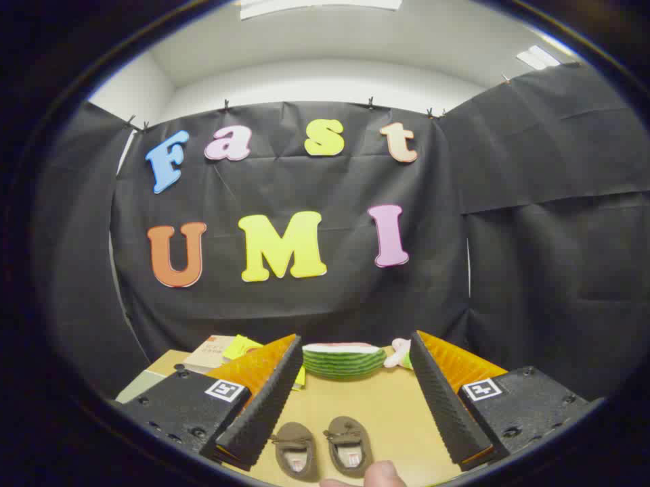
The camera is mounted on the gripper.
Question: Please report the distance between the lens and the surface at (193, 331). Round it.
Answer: 32 in

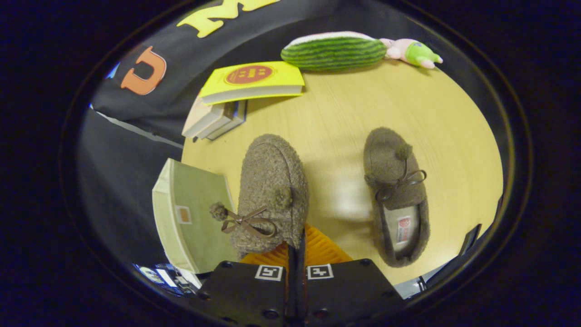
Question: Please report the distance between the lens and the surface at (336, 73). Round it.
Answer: 13 in

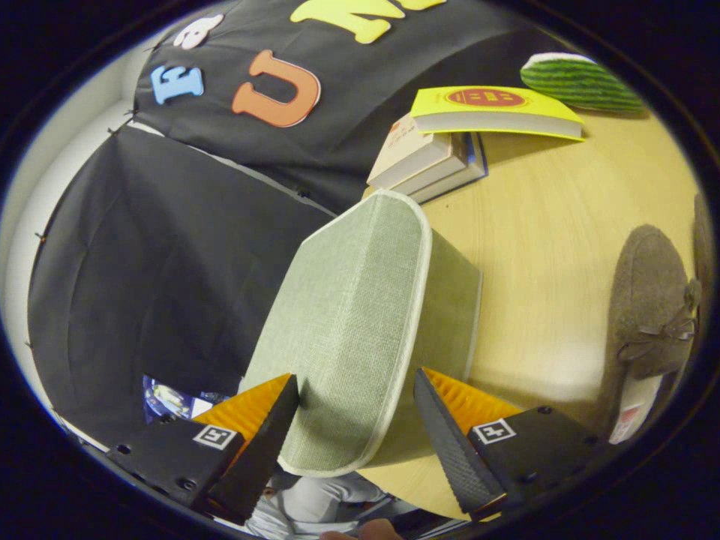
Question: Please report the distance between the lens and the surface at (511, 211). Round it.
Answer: 11 in

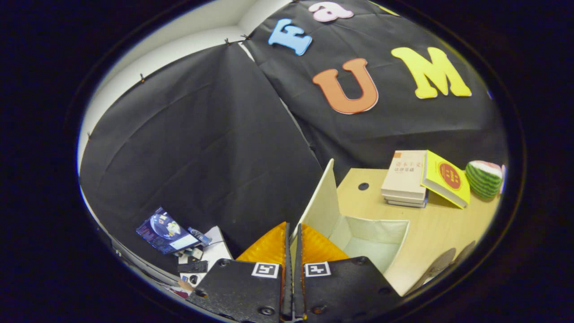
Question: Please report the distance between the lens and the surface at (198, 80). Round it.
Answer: 26 in

